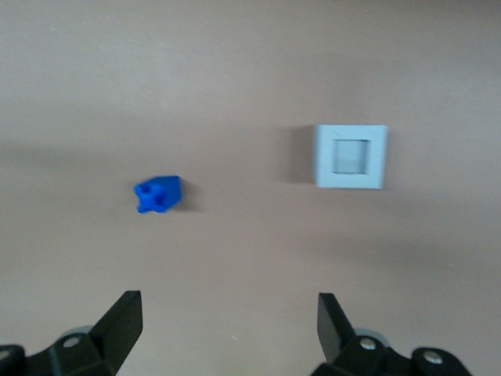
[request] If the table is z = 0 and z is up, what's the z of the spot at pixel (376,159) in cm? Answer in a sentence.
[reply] Its height is 7.9 centimetres.
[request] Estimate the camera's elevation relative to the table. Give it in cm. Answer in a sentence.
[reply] The camera is at 52.1 centimetres.
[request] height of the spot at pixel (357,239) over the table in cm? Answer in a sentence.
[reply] Its height is 0.0 centimetres.
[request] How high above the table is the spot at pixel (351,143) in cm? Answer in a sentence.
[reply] Its height is 7.3 centimetres.
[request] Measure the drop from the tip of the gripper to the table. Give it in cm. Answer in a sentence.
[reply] The drop is 38.2 centimetres.
